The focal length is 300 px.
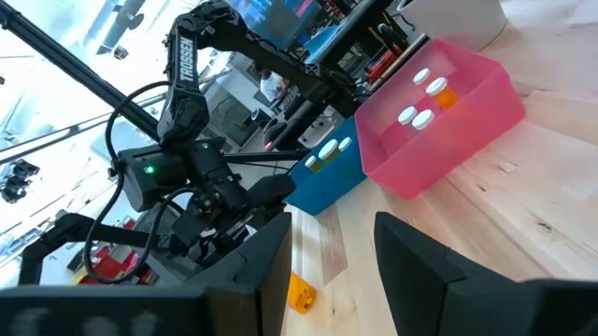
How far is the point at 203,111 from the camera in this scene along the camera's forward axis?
1.360 ft

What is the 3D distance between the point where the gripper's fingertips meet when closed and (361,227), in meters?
0.352

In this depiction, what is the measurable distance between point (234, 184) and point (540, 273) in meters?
0.323

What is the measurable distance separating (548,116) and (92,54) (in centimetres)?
367.7

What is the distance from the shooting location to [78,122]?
3131 millimetres

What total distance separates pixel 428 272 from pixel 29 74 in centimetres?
398.2

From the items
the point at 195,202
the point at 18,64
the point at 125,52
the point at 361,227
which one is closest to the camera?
the point at 195,202

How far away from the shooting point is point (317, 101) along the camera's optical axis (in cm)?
69.0

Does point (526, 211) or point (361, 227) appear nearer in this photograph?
point (526, 211)

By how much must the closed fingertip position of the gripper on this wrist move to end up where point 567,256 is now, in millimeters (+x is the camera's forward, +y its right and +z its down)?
(102, 181, 45)

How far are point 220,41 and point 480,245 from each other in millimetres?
535

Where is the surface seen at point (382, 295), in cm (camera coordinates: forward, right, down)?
(32.3, 9.0, 13.8)

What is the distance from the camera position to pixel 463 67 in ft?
1.491

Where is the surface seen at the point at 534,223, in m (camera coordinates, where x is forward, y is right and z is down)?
(0.245, 0.194, 0.046)

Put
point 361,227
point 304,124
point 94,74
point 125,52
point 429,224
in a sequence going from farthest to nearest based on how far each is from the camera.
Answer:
point 125,52, point 304,124, point 94,74, point 361,227, point 429,224

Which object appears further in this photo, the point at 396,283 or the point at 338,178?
the point at 338,178

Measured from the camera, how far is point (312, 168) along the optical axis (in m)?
0.598

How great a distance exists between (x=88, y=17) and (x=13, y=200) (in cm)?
220.8

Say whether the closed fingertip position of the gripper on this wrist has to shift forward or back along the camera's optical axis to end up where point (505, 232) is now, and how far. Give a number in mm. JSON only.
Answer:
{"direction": "forward", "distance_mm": 151}

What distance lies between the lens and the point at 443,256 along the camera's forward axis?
0.068 meters

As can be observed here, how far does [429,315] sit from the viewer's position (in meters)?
0.064

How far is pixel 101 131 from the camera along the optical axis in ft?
10.799

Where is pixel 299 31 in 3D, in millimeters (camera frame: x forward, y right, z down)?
(1131, -2, -520)

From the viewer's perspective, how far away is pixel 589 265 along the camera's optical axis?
0.653 ft

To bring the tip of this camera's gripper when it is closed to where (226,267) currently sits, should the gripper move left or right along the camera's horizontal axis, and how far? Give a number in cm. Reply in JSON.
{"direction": "left", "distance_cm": 2.7}

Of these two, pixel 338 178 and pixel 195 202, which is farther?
pixel 338 178

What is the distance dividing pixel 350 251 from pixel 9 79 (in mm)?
3679
